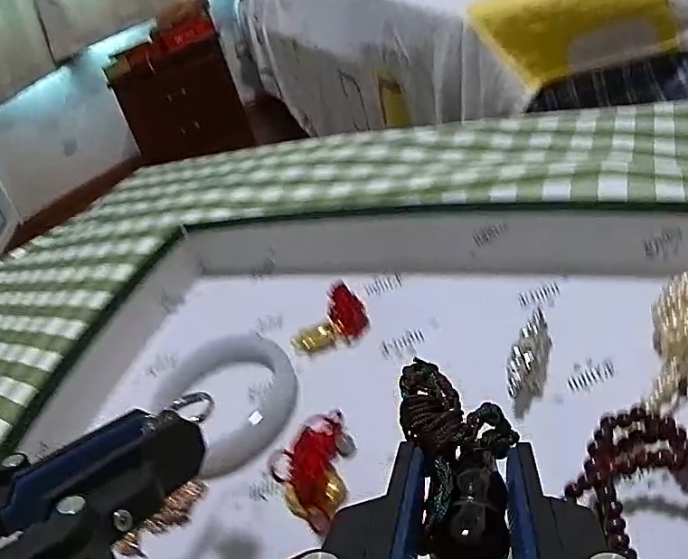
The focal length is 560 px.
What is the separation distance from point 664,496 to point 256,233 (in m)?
0.226

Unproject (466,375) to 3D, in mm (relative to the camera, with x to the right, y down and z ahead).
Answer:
(44, 35, 197)

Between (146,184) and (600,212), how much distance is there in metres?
0.526

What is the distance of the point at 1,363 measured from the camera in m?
0.350

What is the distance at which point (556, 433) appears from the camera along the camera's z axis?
0.164 metres

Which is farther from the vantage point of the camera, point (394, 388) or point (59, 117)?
point (59, 117)

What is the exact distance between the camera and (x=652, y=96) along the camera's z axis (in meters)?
0.474

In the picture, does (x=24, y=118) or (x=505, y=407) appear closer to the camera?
(x=505, y=407)

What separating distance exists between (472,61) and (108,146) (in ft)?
7.518

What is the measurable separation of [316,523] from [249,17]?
1.979 meters

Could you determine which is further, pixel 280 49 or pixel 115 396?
pixel 280 49

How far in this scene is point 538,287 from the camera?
22.1 centimetres

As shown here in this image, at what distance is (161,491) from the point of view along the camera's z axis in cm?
13.0

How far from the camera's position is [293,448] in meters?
0.184

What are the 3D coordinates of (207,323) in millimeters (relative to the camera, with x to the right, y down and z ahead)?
(-72, 22, 284)

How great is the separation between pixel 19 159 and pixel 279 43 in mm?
1611

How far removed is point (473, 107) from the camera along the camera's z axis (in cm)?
45.9

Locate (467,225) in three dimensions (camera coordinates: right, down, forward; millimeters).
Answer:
(52, -23, 233)

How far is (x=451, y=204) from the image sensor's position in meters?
0.233

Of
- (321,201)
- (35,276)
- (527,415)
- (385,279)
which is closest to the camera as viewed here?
(527,415)

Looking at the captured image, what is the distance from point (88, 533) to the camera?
0.100 meters

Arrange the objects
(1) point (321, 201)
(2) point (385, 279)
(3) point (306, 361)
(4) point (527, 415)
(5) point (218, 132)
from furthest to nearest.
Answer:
(5) point (218, 132), (1) point (321, 201), (2) point (385, 279), (3) point (306, 361), (4) point (527, 415)

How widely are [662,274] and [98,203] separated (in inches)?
24.11
